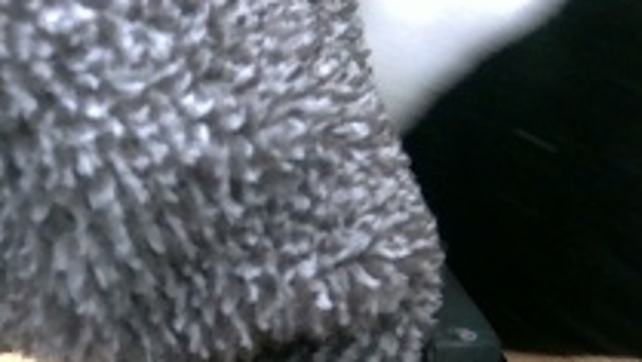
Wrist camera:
* **grey fuzzy cloth pixel:** [13, 127]
* **dist pixel [290, 299] to pixel [336, 323]:** 0.6 centimeters.
